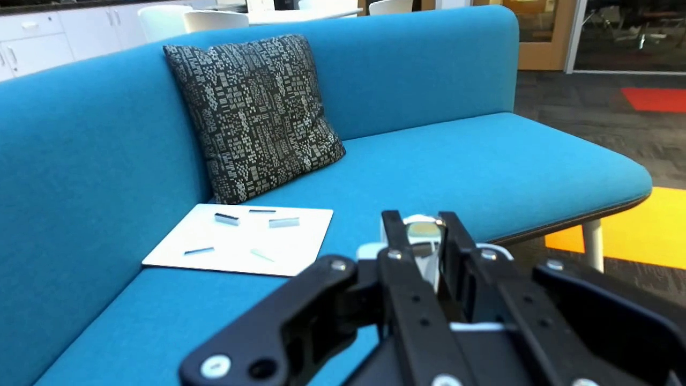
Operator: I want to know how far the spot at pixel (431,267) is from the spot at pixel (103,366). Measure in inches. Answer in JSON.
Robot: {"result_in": 20.5}
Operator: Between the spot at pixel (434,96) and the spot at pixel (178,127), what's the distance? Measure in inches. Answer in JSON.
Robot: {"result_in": 28.2}
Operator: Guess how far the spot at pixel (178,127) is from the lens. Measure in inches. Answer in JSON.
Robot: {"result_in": 30.2}
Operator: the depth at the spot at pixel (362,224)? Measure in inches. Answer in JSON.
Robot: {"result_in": 28.7}
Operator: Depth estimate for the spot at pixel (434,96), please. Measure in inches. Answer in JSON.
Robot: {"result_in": 45.2}
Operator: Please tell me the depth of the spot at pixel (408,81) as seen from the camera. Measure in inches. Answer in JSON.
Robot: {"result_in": 43.2}
